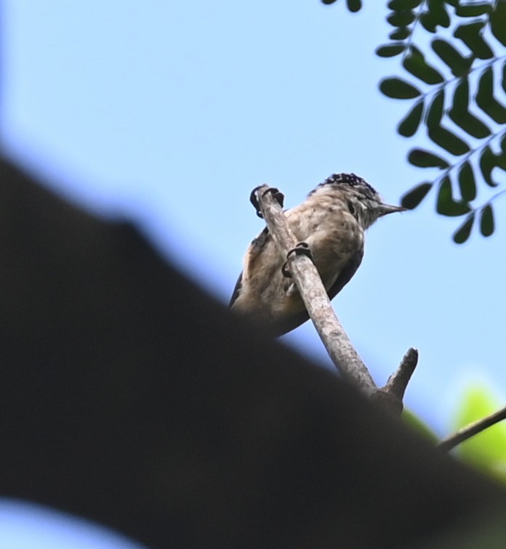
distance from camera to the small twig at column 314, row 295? about 414 mm
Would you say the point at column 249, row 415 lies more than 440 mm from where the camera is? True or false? false
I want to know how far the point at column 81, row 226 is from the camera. about 225 mm
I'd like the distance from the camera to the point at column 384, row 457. about 226 mm
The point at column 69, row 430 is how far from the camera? about 226 mm
